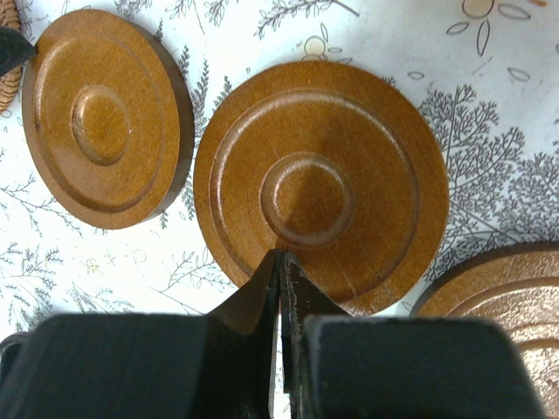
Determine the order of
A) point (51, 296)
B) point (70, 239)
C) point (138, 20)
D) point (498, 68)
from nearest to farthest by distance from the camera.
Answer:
point (498, 68) → point (138, 20) → point (70, 239) → point (51, 296)

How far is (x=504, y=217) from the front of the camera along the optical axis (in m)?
0.125

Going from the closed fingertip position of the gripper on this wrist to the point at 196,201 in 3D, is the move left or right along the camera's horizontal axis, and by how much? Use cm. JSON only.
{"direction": "left", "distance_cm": 4.0}

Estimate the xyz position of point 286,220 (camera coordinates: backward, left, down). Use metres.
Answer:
(-0.150, -0.002, 0.003)

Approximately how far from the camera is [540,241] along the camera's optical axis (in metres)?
0.122

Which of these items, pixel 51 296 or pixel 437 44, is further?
pixel 51 296

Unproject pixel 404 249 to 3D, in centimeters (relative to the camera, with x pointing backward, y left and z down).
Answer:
(-13.2, -4.7, 1.4)

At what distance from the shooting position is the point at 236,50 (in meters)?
0.149

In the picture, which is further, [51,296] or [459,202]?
[51,296]

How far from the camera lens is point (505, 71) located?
115mm

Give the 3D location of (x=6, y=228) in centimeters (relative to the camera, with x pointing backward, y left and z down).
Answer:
(-23.9, 19.5, 1.0)

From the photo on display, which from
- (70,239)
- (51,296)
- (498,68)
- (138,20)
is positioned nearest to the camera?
(498,68)

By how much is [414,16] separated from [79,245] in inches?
8.63

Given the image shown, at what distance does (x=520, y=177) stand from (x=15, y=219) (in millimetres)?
292

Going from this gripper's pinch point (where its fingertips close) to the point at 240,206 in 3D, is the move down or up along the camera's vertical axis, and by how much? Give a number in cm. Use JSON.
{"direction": "up", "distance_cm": 2.2}

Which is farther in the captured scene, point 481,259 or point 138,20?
point 138,20

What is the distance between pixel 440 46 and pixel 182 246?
0.487 feet

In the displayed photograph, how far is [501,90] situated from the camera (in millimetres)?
117

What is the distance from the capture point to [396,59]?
127 millimetres

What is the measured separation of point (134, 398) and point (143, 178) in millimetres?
158

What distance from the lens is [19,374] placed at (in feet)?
0.101

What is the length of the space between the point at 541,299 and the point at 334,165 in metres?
0.087

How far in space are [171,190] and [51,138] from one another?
0.084m

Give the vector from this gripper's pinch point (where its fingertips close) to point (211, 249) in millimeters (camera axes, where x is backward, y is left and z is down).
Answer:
(-14, 33, -2)

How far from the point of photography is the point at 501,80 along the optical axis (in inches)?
4.58

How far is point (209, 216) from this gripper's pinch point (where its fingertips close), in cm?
4.0

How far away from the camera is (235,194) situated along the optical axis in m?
0.154
